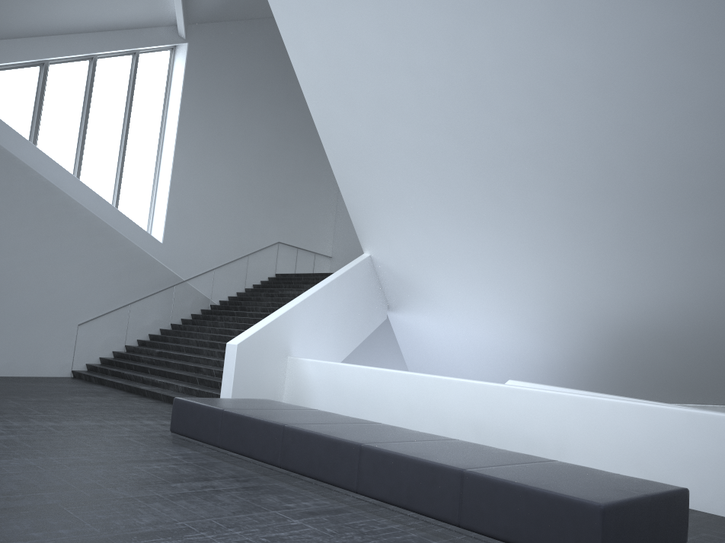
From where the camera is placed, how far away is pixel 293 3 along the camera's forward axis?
11.8 m

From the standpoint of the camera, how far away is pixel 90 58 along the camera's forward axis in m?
17.1

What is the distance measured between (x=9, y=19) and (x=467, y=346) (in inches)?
497

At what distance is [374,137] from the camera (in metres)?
13.0

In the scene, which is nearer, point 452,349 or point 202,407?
point 202,407

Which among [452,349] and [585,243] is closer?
[585,243]

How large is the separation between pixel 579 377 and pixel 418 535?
9.58 m

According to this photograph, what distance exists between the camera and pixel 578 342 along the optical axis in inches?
519

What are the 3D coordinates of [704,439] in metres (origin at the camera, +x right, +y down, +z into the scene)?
(3.80, 1.87, 7.58)

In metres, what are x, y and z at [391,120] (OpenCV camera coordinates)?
(0.52, -2.75, 12.27)

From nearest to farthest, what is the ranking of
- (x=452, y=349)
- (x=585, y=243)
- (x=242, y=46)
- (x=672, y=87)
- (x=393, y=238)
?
(x=672, y=87) → (x=585, y=243) → (x=393, y=238) → (x=452, y=349) → (x=242, y=46)

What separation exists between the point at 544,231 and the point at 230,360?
5760 millimetres

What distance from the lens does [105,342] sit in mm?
17140

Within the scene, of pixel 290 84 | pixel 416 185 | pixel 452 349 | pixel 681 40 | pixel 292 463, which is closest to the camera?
pixel 292 463

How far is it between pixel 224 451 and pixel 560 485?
4.03 m

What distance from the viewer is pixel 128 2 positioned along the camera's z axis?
16215 millimetres

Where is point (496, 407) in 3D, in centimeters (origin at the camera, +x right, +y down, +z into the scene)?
(189, 192, 960)

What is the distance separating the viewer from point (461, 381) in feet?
33.2

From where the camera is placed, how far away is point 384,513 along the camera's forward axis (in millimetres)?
5861

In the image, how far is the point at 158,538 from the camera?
15.4ft

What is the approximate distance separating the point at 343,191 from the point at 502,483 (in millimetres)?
11138

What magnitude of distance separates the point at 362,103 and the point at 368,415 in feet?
18.6
